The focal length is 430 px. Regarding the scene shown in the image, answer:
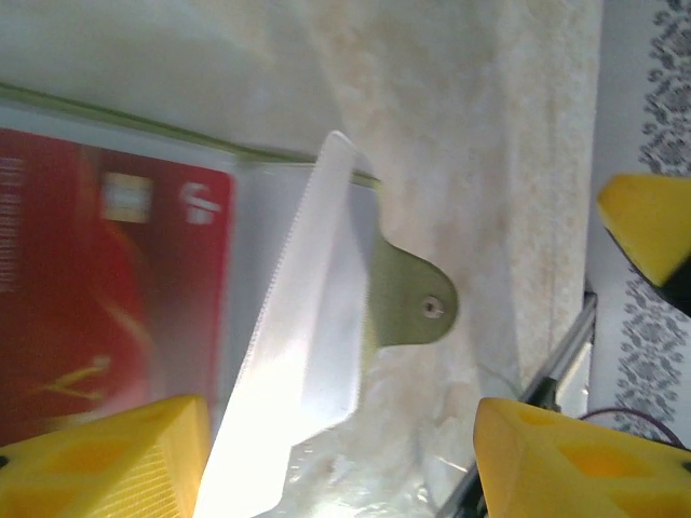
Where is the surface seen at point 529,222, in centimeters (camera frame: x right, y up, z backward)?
(15.8, 3.3, -34.9)

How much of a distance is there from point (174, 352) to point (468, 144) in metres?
0.21

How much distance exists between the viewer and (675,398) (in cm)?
57.3

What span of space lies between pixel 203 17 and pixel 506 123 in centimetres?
23.2

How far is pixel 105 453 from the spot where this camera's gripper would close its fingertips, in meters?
0.05

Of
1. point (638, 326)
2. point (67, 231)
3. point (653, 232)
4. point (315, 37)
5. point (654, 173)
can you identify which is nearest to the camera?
point (67, 231)

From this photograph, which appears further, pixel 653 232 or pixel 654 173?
pixel 654 173

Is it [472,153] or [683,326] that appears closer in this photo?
[472,153]

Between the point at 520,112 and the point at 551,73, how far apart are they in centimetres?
7.6

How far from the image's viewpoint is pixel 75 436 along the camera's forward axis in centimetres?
7.1

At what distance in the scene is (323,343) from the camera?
0.539ft

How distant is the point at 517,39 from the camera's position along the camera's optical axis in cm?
28.8

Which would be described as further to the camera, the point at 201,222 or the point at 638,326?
the point at 638,326

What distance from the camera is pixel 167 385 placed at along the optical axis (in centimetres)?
11.2

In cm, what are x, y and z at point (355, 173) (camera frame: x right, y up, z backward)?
(0.7, 3.7, -17.7)

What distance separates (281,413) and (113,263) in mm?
84

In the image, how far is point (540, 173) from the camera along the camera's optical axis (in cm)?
35.5

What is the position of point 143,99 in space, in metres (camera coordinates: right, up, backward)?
(-0.051, 0.043, -0.111)

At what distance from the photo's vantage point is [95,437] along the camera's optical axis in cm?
7.1

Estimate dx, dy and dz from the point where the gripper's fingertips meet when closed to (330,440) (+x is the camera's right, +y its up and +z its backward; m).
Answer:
(-0.004, -0.045, -0.094)

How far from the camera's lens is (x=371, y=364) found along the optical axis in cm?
20.5

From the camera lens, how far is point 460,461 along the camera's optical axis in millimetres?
302

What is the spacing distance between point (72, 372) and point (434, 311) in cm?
14.0

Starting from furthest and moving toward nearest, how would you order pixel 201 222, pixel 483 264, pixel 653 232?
pixel 483 264 > pixel 653 232 > pixel 201 222

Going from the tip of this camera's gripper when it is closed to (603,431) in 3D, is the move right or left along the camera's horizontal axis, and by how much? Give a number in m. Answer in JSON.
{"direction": "right", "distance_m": 0.045}

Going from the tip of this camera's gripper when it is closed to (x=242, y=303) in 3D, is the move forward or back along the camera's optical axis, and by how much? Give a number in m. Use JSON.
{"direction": "forward", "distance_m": 0.037}

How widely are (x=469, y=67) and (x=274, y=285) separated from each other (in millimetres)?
183
